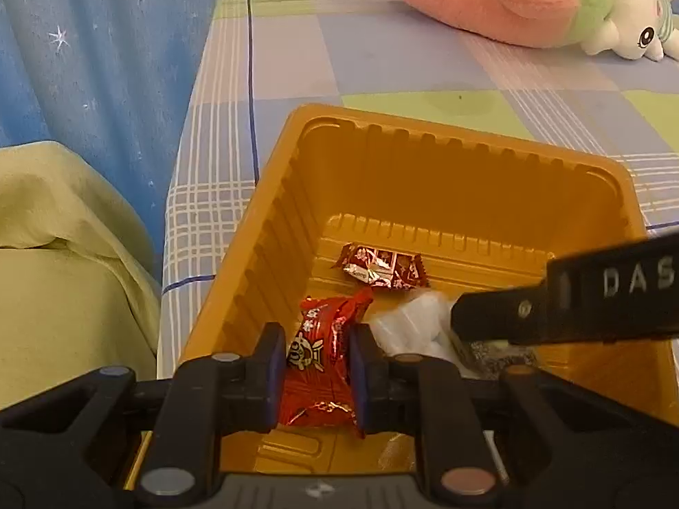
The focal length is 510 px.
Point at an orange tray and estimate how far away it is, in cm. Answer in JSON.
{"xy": [486, 207], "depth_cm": 30.9}
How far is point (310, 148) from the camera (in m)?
0.302
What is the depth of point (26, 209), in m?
0.685
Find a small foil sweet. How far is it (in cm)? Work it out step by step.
Position in the image: (387, 269)
Edge pixels: (337, 261), (426, 275)
Span in pixels = sqrt((426 - 337)^2 + (275 - 261)^2) = 90 px
True span ≈ 5.2 cm
Distance from the camera = focal length * true span / span in pixels = 510 * 5.2 / 90 = 29.5 cm
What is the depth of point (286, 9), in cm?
55.7
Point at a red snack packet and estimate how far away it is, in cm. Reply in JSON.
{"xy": [315, 369], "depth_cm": 15.1}
